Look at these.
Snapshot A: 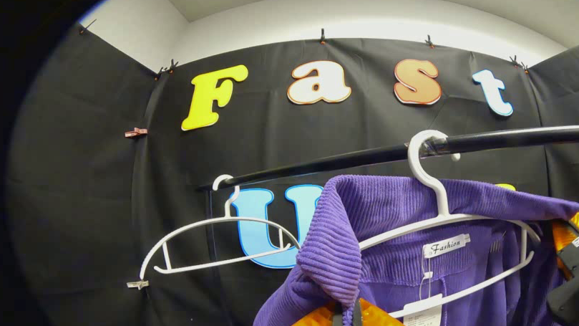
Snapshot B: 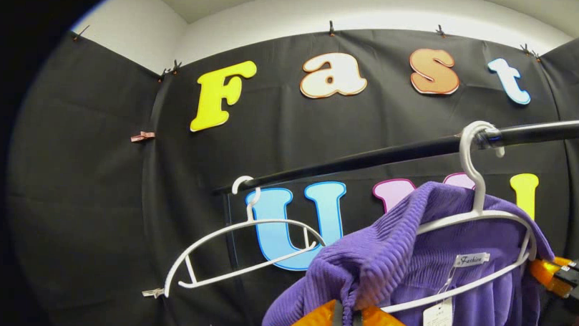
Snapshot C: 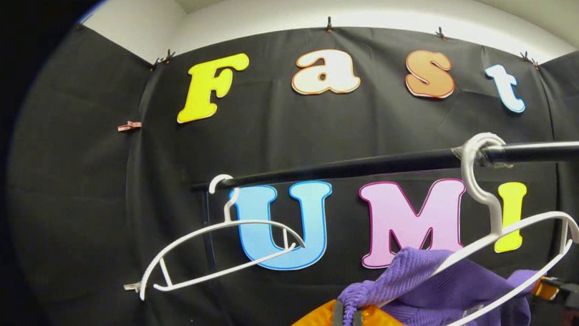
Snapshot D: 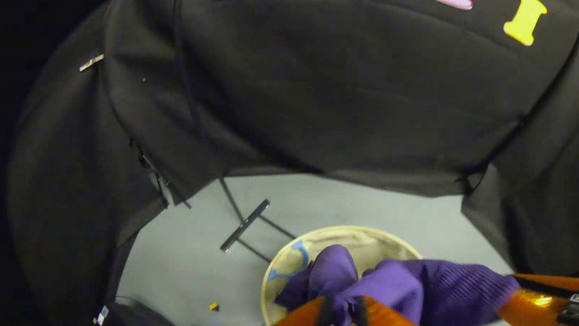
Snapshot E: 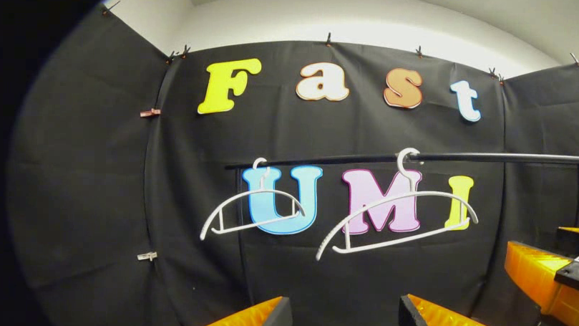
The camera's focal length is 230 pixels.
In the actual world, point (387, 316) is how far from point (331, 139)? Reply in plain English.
From point (387, 316) to point (331, 139) it is 97 centimeters.
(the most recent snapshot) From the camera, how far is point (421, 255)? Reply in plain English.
From where the picture was taken, point (421, 255) is about 80 centimeters away.
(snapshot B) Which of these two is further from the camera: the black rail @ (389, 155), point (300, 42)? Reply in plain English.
Between the black rail @ (389, 155) and point (300, 42), the greater distance from the camera belongs to point (300, 42).
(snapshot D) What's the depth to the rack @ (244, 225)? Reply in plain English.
The depth of the rack @ (244, 225) is 93 centimeters.
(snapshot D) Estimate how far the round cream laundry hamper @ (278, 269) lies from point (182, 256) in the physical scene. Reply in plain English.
The Euclidean distance from point (182, 256) to the round cream laundry hamper @ (278, 269) measures 70 centimeters.
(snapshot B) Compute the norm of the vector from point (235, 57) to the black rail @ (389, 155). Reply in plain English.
The direct distance between point (235, 57) and the black rail @ (389, 155) works out to 99 centimeters.
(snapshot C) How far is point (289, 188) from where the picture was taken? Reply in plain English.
The distance from the camera to point (289, 188) is 69 centimeters.
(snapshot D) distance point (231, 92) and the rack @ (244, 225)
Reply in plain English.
In the real scene, point (231, 92) and the rack @ (244, 225) are separated by 60 centimeters, point to point.
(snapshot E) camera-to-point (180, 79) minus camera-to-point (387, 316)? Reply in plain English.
Measured from the camera, point (180, 79) sits behind point (387, 316) by 29 centimeters.
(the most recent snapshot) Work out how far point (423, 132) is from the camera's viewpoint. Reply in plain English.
The camera sees point (423, 132) at a depth of 93 centimeters.
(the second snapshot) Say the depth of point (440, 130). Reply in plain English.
The camera sees point (440, 130) at a depth of 65 centimeters.
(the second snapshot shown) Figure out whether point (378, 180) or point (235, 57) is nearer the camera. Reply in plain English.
Of the two, point (235, 57) and point (378, 180), the one nearest the camera is point (378, 180).
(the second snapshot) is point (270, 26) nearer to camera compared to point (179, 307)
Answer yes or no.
No.
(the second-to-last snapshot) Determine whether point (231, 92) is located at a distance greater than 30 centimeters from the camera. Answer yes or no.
Yes.
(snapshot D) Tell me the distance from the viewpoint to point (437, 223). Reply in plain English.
The depth of point (437, 223) is 94 centimeters.
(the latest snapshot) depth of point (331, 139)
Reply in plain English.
Point (331, 139) is at a depth of 96 centimeters.
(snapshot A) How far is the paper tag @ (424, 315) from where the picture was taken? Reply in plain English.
From the lens, the paper tag @ (424, 315) is about 12 centimeters away.
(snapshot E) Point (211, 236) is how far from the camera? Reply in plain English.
The camera is separated from point (211, 236) by 96 centimeters.
